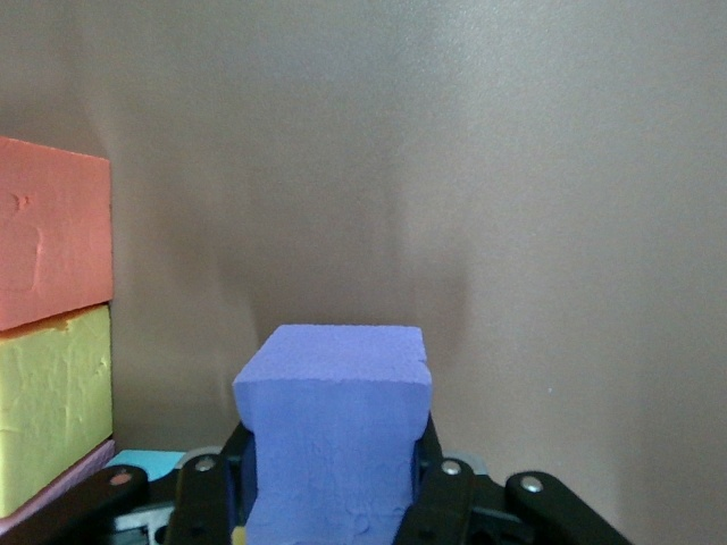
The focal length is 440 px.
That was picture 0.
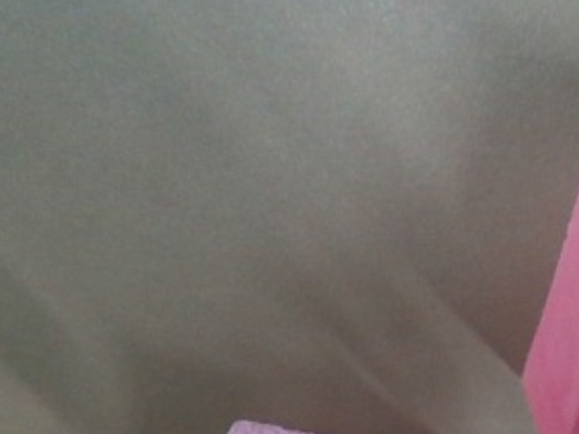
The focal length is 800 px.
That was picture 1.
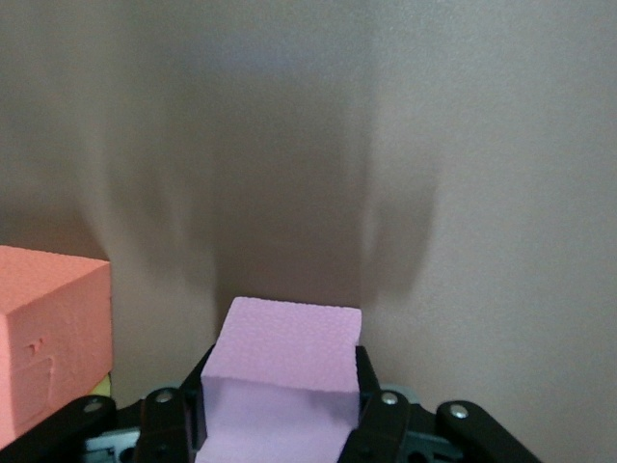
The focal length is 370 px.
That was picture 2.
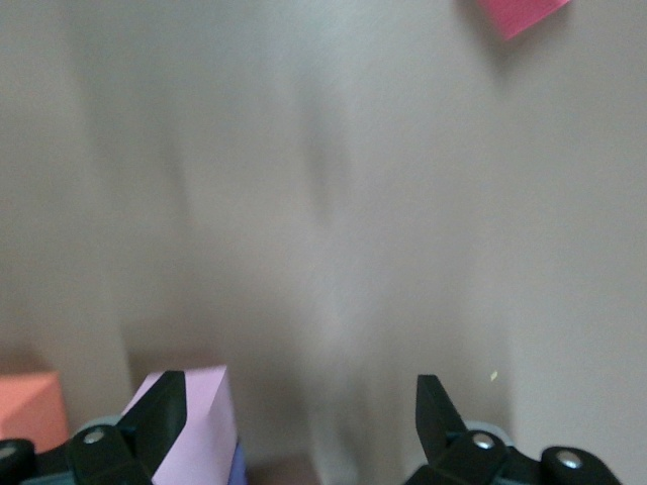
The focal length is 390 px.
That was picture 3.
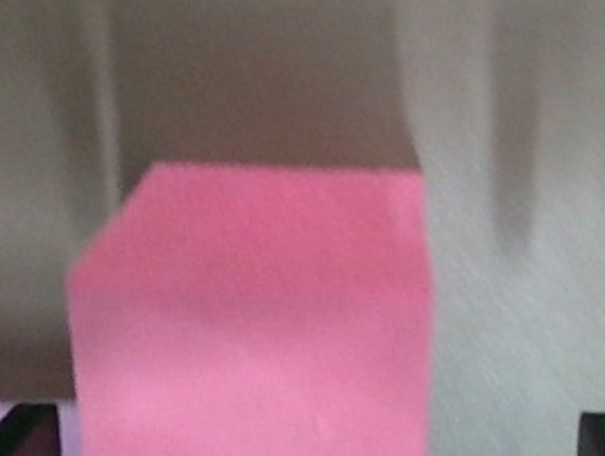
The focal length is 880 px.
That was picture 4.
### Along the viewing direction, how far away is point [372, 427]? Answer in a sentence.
The depth is 14 cm.

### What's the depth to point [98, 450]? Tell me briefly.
14 cm, roughly.

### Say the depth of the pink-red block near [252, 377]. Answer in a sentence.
It's about 14 cm away.

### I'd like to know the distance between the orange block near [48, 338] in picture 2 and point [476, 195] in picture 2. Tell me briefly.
About 18 cm apart.

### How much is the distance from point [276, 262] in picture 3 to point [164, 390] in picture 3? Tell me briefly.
Approximately 16 cm.

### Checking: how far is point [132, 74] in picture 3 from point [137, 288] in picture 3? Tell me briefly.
Roughly 14 cm.

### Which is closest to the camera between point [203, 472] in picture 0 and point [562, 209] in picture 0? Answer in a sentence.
The closer one is point [203, 472] in picture 0.

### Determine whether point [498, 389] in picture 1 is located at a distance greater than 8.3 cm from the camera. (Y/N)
Y

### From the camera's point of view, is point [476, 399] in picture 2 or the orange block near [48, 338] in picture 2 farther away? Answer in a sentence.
The more distant is point [476, 399] in picture 2.

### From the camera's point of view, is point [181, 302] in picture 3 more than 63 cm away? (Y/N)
N

